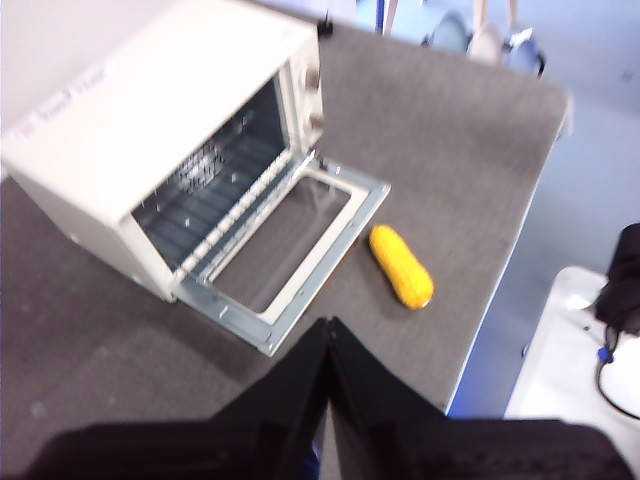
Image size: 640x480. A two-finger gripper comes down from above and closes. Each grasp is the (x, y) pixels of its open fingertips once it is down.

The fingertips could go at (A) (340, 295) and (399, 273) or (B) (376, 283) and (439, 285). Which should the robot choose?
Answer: B

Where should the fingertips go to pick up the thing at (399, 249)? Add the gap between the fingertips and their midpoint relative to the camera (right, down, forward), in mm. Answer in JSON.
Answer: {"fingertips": [[368, 274], [427, 260]], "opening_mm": 83, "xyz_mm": [96, 37, 615]}

